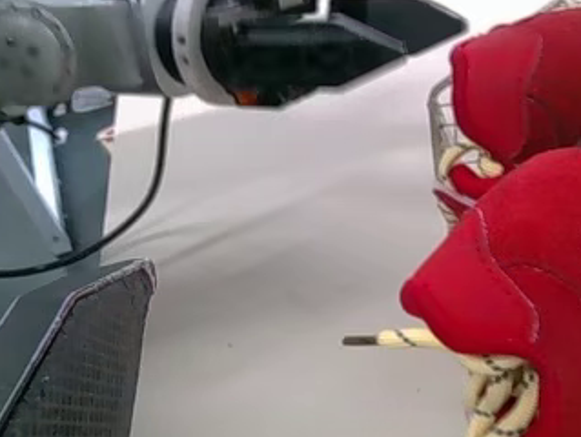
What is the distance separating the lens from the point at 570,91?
18.8cm

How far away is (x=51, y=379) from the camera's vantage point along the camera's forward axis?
7.2 cm

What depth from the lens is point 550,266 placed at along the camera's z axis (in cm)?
14.6

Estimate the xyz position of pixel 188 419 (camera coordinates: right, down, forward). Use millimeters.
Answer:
(-51, 101, 356)

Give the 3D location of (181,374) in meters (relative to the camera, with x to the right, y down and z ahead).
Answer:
(-0.058, 0.082, 0.378)

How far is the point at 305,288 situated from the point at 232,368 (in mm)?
63

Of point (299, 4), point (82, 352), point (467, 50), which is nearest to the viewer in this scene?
point (82, 352)

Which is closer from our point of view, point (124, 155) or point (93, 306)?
point (93, 306)

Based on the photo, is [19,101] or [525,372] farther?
[19,101]

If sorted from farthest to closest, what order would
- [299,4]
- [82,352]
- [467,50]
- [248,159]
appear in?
[248,159]
[299,4]
[467,50]
[82,352]

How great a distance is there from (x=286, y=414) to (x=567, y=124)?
0.700ft

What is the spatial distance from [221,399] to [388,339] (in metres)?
0.186

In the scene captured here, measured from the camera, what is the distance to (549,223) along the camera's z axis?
0.490 ft

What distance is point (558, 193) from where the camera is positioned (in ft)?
0.501

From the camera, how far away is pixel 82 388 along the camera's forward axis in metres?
0.079

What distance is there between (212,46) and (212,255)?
0.466 ft

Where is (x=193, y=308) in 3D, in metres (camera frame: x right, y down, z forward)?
(-0.055, 0.051, 0.410)

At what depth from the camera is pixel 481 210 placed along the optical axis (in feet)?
0.524

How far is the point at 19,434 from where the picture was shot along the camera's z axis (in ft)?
0.214

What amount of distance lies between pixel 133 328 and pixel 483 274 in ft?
0.276

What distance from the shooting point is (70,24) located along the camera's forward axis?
382 mm

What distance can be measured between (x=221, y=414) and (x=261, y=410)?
0.021 meters

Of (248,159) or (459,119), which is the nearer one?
(459,119)
